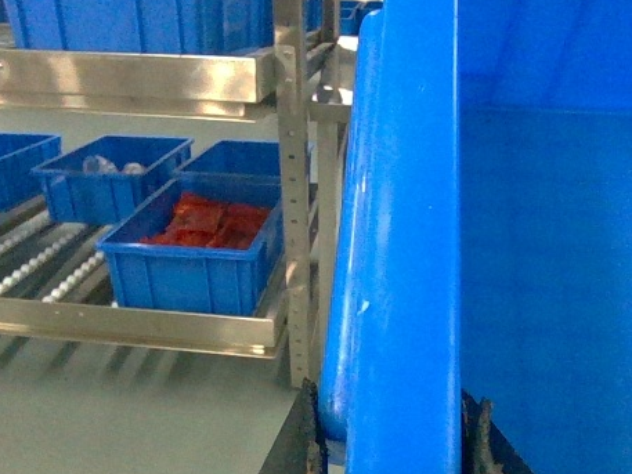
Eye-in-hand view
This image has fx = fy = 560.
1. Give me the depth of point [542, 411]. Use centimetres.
Around 22.4 cm.
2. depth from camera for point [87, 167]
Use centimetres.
Around 180.4 cm.
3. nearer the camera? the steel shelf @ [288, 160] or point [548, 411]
Looks like point [548, 411].
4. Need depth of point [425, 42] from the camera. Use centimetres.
The depth is 10.6 cm.
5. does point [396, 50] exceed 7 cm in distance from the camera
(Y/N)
Y
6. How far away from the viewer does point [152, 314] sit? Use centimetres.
Depth: 121.6 cm.
